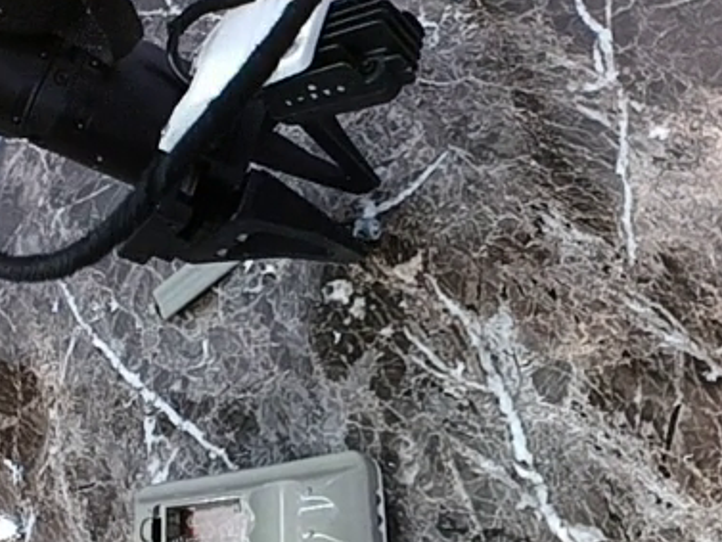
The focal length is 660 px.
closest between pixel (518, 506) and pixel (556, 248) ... Pixel (518, 506)
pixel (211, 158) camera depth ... 23.3 centimeters
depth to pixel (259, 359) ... 31.3 centimeters
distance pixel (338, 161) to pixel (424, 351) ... 9.5 centimeters
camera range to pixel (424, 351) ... 27.1 centimeters
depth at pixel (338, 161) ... 29.9 centimeters
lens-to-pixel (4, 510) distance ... 37.6 centimeters
